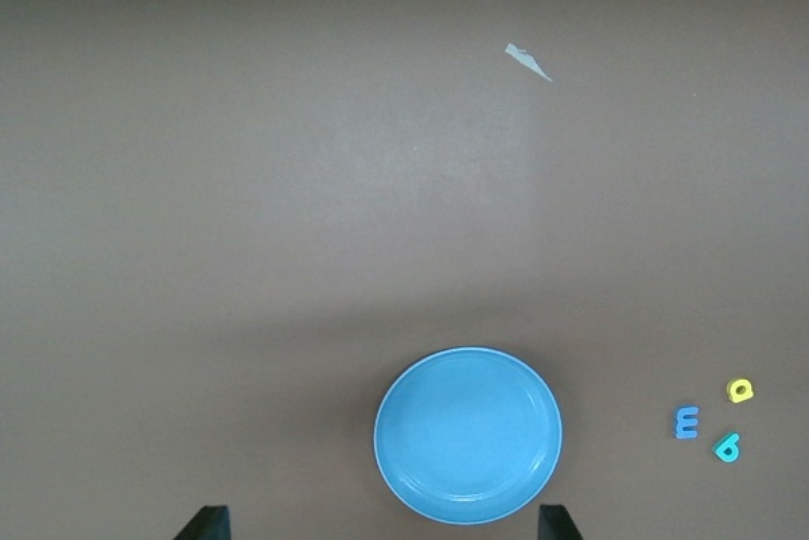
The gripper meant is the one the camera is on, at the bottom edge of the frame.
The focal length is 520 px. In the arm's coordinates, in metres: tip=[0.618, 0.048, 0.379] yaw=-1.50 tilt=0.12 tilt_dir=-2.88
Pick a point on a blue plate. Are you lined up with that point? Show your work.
Blue plate: pixel (466, 441)
Spot straight below the gripper: (400, 303)
Gap right in the image: about 0.067 m
Gap up in the image: about -0.151 m
Image right, in the arm's axes = (cos(yaw), sin(yaw)) = (cos(-1.50), sin(-1.50)) = (0.071, -0.997)
Image up, in the arm's axes = (-sin(yaw), cos(yaw)) = (0.997, 0.071)
Move = gap right * image right + gap up * image up = 0.067 * (0.071, -0.997) + (-0.151) * (0.997, 0.071) = (-0.146, -0.078) m
New position = tip + move = (0.618, 0.048) + (-0.146, -0.078) = (0.472, -0.030) m
Distance to move = sqrt((-0.146)^2 + (-0.078)^2) = 0.166 m
Lined up (within 0.02 m)? 0.166 >= 0.02, so no
